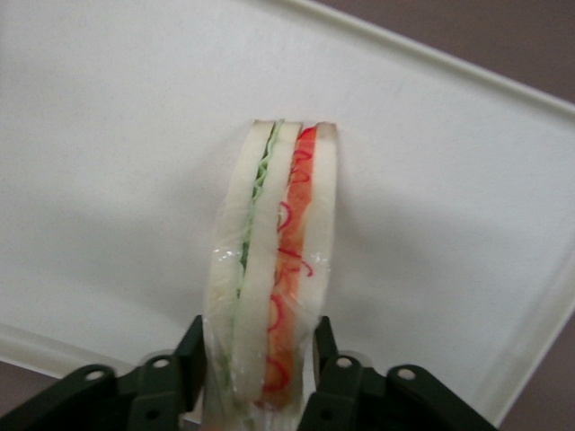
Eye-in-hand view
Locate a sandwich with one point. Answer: column 274, row 279
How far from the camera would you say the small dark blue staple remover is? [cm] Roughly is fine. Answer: I don't see a small dark blue staple remover.
